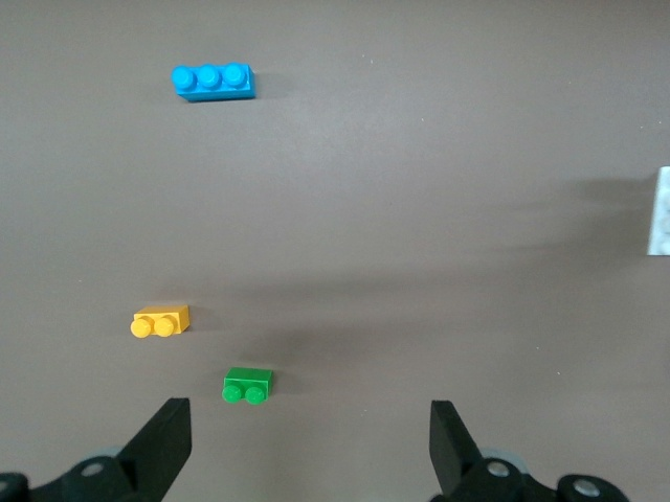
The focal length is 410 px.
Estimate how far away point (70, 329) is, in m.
0.596
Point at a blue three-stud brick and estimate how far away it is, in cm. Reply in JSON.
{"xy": [215, 80], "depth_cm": 50.0}
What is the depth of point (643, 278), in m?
0.596
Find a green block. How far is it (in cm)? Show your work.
Location: (248, 386)
Opposite edges: (223, 384), (270, 388)
Apparent size = √((270 - 223)² + (388 - 384)²) = 47 px
Real size ≈ 6.6 cm
Distance from the camera = focal length · real size / apparent size = 410 · 6.6 / 47 = 57.6 cm
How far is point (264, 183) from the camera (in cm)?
56.7
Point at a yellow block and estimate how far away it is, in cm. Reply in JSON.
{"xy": [160, 323], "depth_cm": 54.6}
